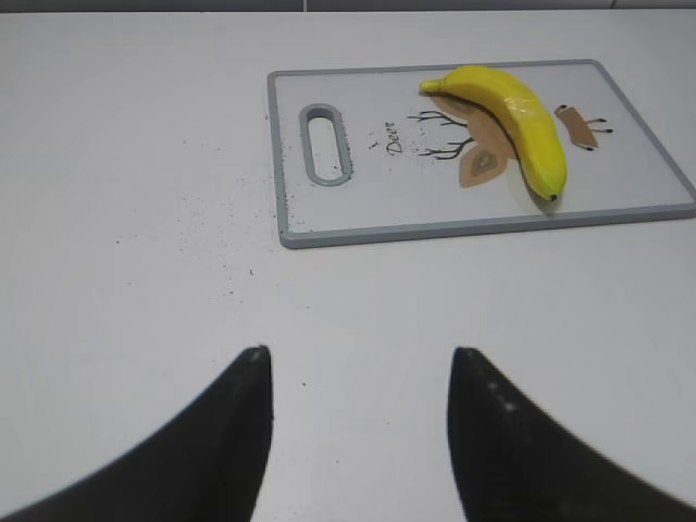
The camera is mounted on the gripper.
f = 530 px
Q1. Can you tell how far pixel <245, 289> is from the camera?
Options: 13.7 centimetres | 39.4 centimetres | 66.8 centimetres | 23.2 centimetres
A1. 39.4 centimetres

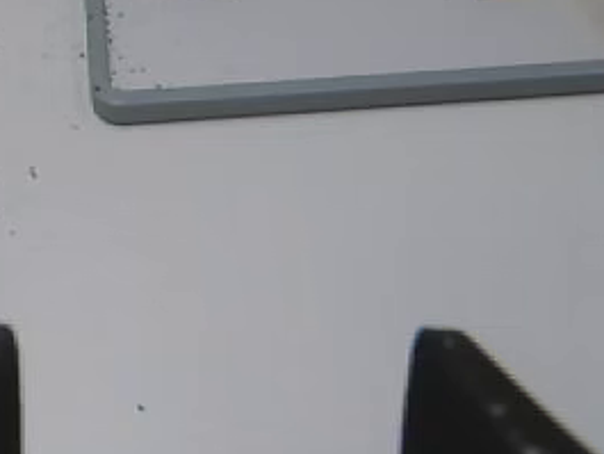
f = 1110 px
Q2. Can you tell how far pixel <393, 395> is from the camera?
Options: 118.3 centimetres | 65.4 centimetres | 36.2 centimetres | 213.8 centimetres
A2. 36.2 centimetres

